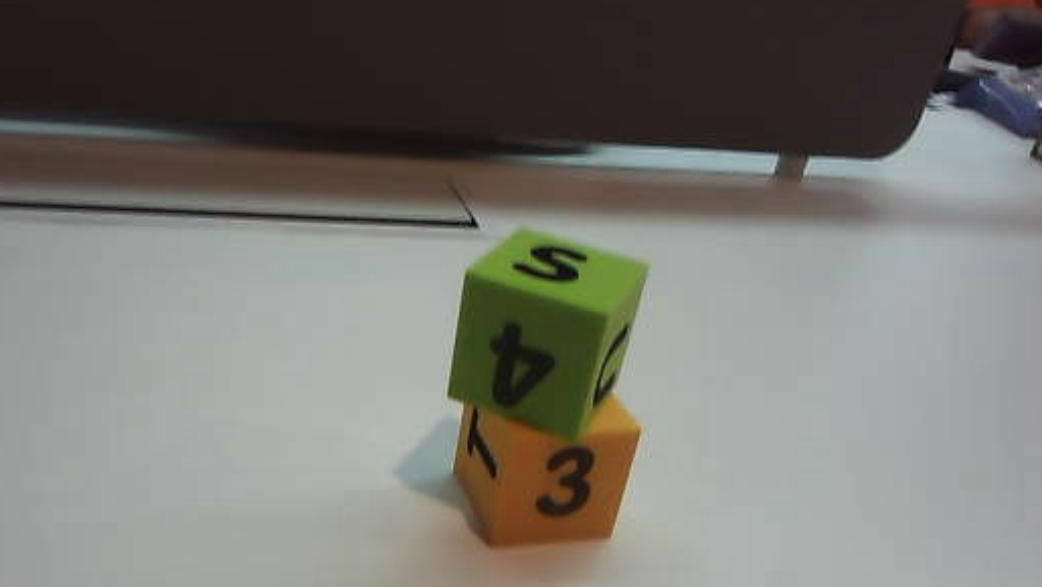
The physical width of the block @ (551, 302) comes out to 6 centimeters.
